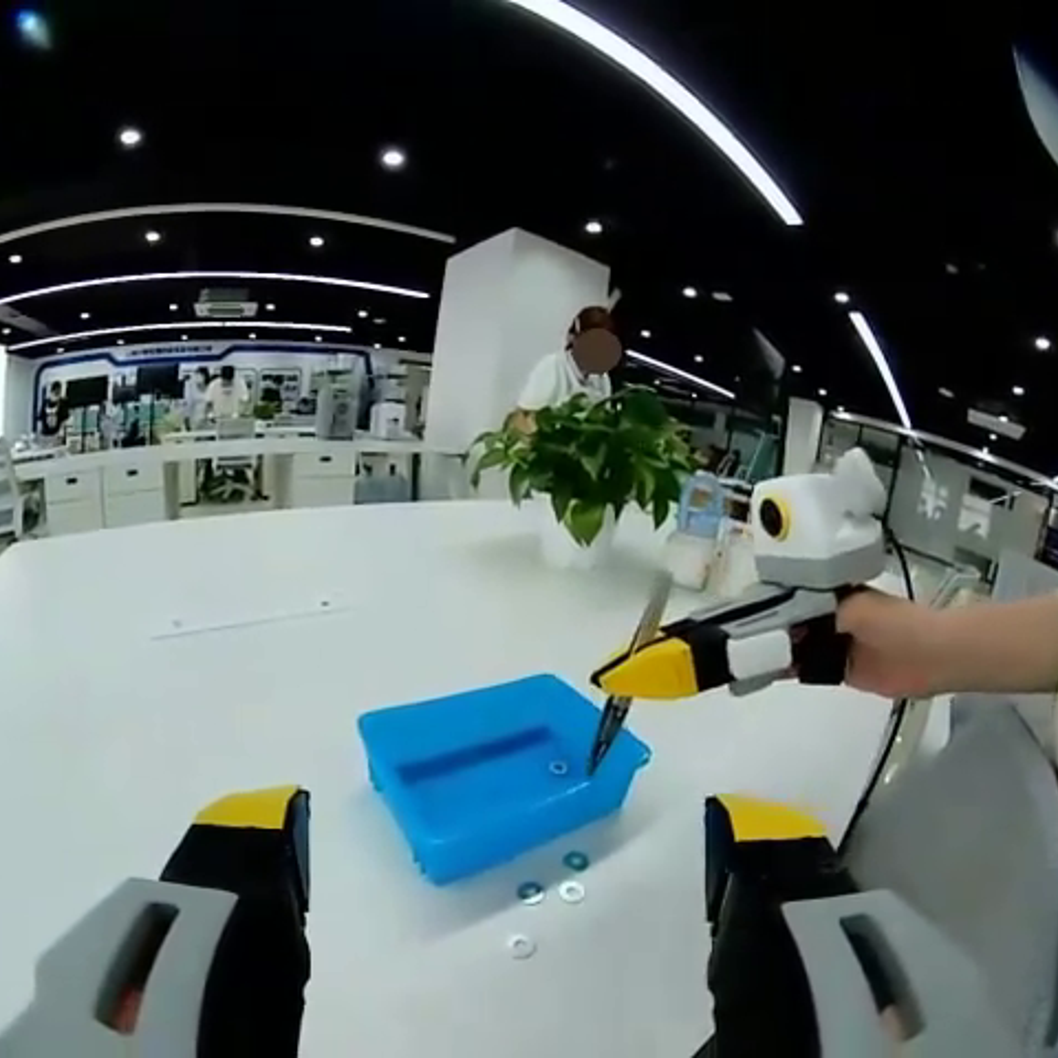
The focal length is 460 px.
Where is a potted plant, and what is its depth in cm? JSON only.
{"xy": [611, 452], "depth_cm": 70.5}
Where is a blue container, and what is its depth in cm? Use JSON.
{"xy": [474, 770], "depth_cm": 32.4}
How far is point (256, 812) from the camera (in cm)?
8.2
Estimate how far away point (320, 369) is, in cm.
505.3
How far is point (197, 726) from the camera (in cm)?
30.6
